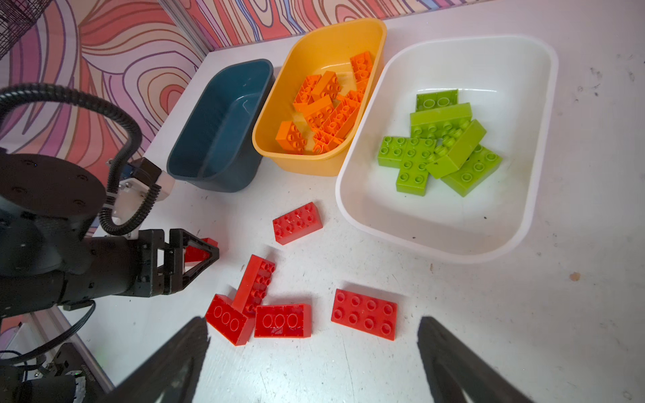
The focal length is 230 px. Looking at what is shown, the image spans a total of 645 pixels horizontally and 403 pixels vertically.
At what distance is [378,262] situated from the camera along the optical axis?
10.31 inches

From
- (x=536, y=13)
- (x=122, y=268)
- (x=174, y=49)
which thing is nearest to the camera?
(x=122, y=268)

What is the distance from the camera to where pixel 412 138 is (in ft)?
0.94

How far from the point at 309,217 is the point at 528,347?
233 millimetres

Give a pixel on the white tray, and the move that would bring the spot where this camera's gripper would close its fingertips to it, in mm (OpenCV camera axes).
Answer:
(454, 226), offset (158, -23, 150)

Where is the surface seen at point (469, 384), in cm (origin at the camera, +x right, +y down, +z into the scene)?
(4.7, 5.0, 6.6)

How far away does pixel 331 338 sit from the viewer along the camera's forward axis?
24.9 centimetres

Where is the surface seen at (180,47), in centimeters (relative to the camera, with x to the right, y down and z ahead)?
(-38.5, -42.8, 67.4)

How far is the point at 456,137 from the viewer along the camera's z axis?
24.1cm

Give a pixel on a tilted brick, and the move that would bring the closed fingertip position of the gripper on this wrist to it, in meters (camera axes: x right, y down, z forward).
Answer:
(254,284), offset (-0.067, 0.048, 0.186)

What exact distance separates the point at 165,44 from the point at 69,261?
69.5 centimetres

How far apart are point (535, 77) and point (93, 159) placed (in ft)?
2.72

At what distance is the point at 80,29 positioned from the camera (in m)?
0.50

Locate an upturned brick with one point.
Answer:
[228,319]

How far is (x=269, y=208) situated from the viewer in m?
0.36

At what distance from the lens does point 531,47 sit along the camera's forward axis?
0.23 metres

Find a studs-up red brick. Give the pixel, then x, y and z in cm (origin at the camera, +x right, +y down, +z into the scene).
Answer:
(364,314), at (5.6, 10.9, 22.9)

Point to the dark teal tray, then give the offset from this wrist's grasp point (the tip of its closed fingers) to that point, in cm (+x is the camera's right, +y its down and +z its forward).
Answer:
(216,140), offset (-19.5, -16.9, 38.2)

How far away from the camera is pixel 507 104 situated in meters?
0.27

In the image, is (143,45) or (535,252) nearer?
(535,252)

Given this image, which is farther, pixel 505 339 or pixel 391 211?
pixel 391 211

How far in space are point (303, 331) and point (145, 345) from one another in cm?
27.2
